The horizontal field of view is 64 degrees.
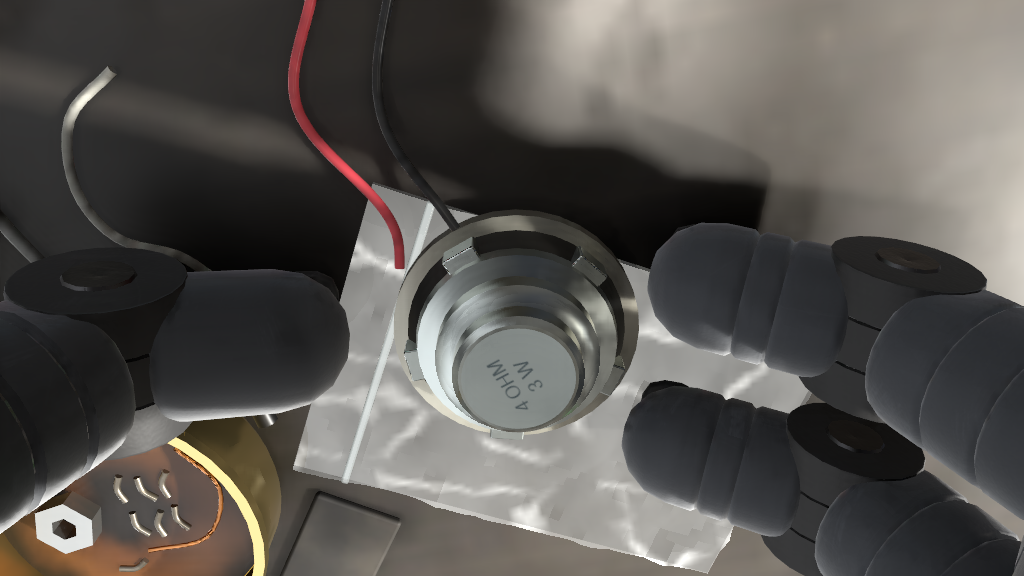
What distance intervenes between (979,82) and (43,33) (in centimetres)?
14.8

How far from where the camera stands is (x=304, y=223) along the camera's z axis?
139mm

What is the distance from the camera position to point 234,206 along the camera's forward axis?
5.40 inches

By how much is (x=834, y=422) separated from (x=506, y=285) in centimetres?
5.8

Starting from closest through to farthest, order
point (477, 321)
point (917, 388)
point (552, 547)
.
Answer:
point (917, 388) < point (477, 321) < point (552, 547)

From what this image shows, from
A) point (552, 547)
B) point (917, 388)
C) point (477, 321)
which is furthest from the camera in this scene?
point (552, 547)

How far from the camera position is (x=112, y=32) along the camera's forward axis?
0.13m

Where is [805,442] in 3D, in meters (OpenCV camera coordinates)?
(0.046, 0.024, 0.127)

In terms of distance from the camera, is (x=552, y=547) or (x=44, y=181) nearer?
(x=44, y=181)

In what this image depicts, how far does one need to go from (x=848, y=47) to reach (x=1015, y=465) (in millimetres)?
68

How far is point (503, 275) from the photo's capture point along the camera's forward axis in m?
0.13

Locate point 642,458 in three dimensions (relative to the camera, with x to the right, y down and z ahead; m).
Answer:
(0.022, 0.029, 0.136)

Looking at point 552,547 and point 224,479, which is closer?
point 224,479

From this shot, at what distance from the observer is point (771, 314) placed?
11.8cm

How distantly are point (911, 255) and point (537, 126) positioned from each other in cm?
6.0

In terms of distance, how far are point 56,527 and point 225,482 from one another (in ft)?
0.13

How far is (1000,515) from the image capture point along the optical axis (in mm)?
166

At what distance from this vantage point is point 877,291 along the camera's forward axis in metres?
0.11

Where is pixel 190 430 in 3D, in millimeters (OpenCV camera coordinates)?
(-55, 24, 139)

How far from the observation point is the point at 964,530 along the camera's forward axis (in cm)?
11.0

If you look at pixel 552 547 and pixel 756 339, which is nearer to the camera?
pixel 756 339

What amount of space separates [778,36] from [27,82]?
119 millimetres

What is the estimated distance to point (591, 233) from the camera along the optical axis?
0.14 m
